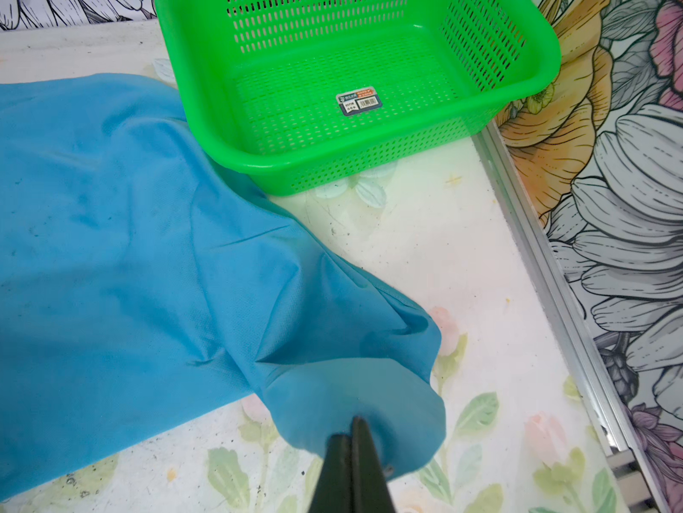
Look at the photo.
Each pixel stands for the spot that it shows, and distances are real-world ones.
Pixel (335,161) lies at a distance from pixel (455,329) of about 20.1 cm.
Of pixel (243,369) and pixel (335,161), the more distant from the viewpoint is pixel (335,161).
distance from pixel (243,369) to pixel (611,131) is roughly 41.9 cm
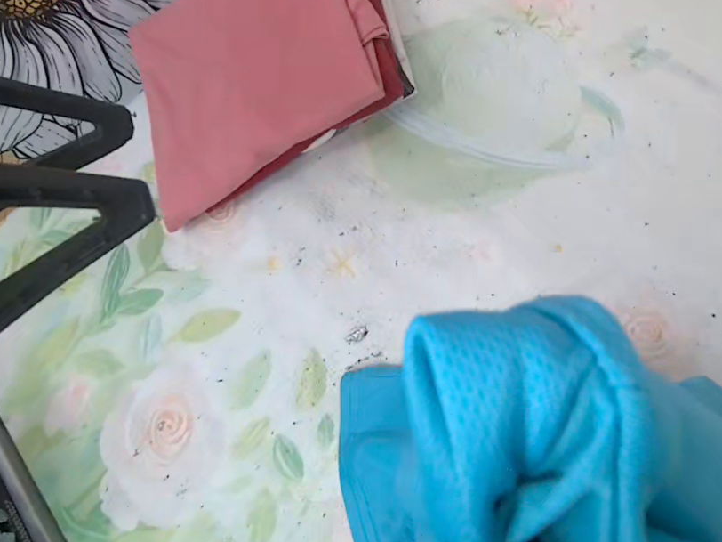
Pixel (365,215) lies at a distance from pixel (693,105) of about 28.9 cm.
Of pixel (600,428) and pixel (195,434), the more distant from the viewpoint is pixel (195,434).
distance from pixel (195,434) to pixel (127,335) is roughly 11.2 cm
